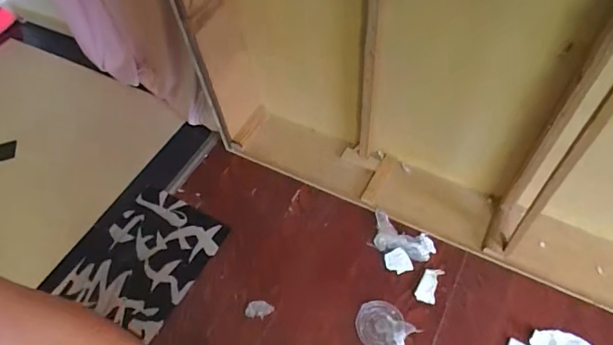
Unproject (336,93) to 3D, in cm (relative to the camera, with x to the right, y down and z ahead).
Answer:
(11.5, -30.0, 163.1)

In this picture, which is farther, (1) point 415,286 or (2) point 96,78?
(2) point 96,78

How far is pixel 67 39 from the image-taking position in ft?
6.242

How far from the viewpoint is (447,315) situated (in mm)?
1261

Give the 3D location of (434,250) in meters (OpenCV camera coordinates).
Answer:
(0.406, 0.249, 1.366)

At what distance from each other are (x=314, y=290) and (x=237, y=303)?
0.245 meters

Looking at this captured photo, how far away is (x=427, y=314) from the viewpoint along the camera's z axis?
49.87 inches

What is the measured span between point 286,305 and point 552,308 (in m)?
0.783

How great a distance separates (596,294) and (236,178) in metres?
1.201

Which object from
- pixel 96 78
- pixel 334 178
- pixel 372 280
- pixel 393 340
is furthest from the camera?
pixel 96 78

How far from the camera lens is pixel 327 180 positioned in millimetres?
1521

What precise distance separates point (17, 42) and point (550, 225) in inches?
93.46

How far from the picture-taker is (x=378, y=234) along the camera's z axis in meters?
1.416

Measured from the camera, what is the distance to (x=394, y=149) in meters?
1.551

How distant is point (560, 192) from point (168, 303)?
1.246 m

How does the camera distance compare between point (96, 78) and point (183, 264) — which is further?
point (96, 78)

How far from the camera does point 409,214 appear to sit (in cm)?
143.0

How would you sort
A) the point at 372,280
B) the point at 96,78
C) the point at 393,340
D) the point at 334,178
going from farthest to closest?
the point at 96,78
the point at 334,178
the point at 372,280
the point at 393,340

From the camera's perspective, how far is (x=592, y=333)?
1210mm

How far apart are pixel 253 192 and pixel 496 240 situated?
82.8 cm

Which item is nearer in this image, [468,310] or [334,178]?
[468,310]

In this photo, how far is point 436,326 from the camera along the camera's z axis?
4.101 ft

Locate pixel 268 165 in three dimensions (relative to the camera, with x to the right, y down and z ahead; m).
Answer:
(-0.139, -0.025, 1.557)
